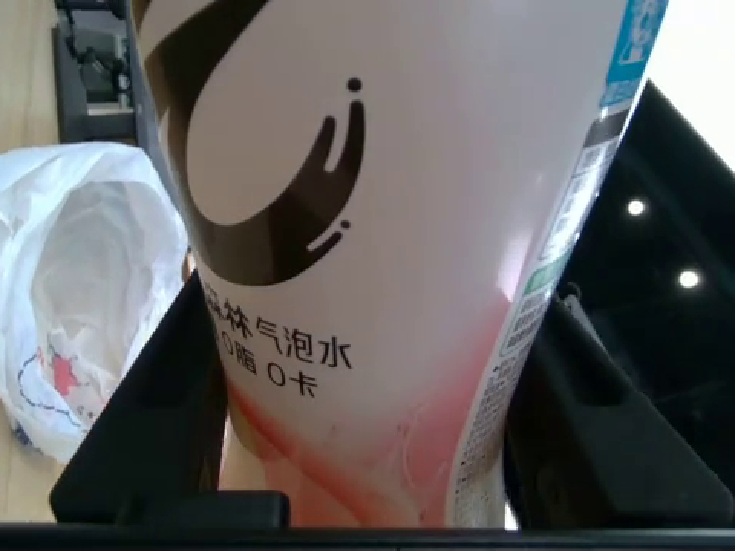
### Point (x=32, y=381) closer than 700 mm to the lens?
yep

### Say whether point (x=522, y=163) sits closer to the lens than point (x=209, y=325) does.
yep

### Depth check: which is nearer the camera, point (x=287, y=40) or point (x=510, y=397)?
point (x=287, y=40)

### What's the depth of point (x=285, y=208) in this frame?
61 mm

